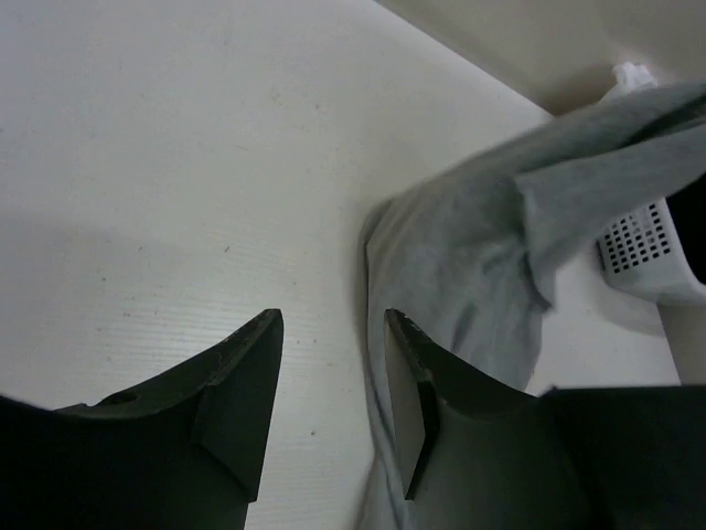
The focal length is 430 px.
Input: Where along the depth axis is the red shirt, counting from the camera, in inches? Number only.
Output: not in this picture
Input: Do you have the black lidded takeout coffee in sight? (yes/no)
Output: no
Input: What distance separates pixel (533, 103) from the camera, in inches? Number only.
Output: 26
Input: Say whether pixel (118, 211) sits closer to the lens than pixel (221, 66) does. (yes/no)
Output: yes
